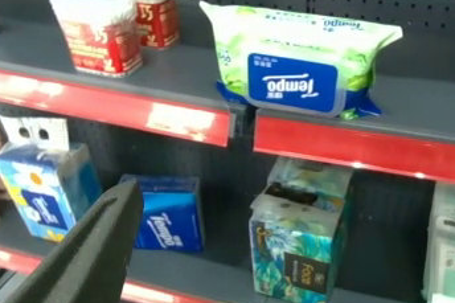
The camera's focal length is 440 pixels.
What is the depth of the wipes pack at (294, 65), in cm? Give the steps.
Physical size ≈ 9.6 cm
Edge pixels: (289, 110), (301, 14)
Size in the image = sqrt((301 - 289)^2 + (110 - 14)^2) = 97 px
Depth = focal length * physical size / size in the image = 440 * 9.6 / 97 = 43.5 cm
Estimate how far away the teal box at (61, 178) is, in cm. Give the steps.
Physical size ≈ 16.2 cm
Edge pixels: (14, 201), (92, 164)
Size in the image = sqrt((92 - 14)^2 + (201 - 164)^2) = 86 px
Depth = focal length * physical size / size in the image = 440 * 16.2 / 86 = 82.9 cm
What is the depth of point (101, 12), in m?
0.50
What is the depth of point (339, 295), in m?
0.79
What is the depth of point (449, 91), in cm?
53.2
